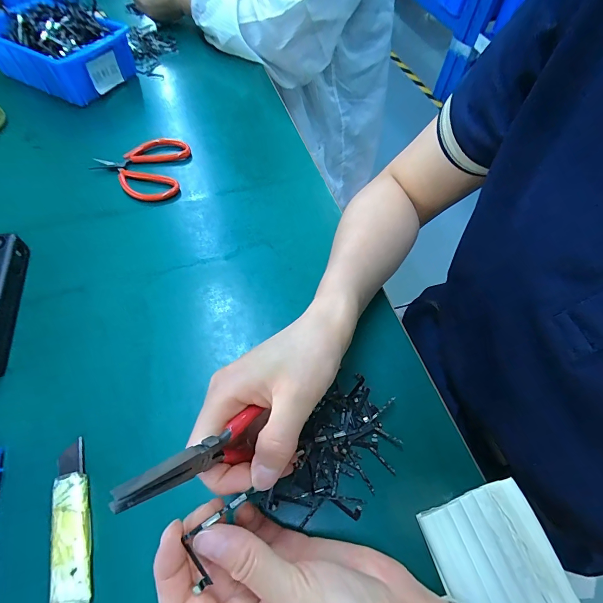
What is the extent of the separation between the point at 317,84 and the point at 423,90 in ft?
6.461

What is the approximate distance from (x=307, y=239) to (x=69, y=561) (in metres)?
0.344

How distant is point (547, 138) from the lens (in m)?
0.216

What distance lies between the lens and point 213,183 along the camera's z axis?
437mm

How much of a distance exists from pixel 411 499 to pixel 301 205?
0.330 m

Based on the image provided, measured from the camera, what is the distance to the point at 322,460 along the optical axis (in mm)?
264

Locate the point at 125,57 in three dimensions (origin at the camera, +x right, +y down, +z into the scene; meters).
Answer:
(-0.280, -0.387, 0.538)

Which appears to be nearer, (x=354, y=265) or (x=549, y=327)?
(x=549, y=327)

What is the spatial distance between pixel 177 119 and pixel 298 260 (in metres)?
0.339

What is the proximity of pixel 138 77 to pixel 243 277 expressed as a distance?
460 mm

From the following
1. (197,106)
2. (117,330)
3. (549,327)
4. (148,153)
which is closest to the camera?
(549,327)

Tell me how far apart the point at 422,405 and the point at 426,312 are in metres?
0.171

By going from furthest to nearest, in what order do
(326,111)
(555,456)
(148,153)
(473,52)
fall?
(473,52)
(326,111)
(148,153)
(555,456)

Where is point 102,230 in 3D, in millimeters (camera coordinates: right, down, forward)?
(-235, -84, 393)

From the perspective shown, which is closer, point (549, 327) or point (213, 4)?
point (549, 327)

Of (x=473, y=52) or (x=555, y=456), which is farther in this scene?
(x=473, y=52)

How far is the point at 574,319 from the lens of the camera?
7.89 inches

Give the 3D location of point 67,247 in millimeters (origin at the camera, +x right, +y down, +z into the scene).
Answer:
(-266, -61, 377)

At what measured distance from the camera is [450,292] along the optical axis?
13.70 inches

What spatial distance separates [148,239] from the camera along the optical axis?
15.33 inches

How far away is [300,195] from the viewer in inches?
17.24

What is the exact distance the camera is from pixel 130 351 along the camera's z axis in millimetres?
318

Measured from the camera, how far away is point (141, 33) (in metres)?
0.643
